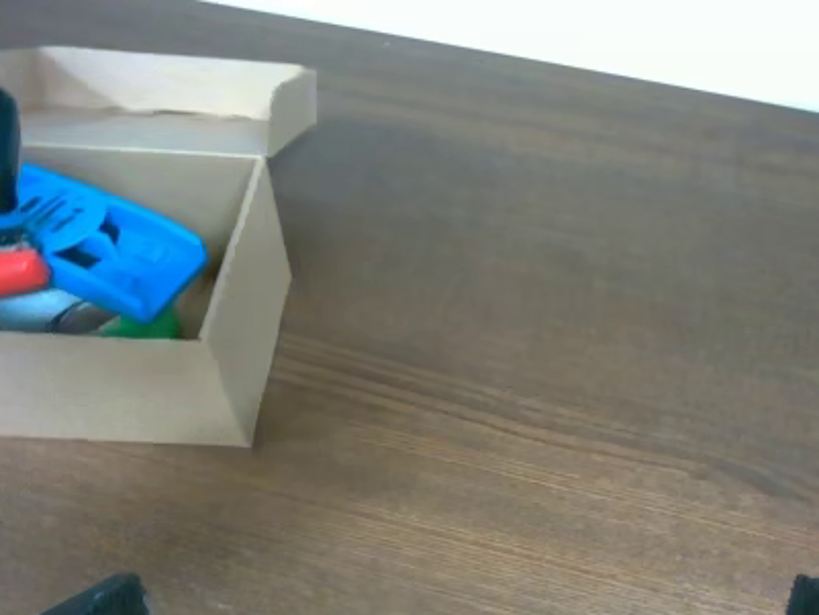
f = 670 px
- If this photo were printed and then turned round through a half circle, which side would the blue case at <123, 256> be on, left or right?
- right
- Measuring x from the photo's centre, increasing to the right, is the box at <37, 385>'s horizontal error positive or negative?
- negative
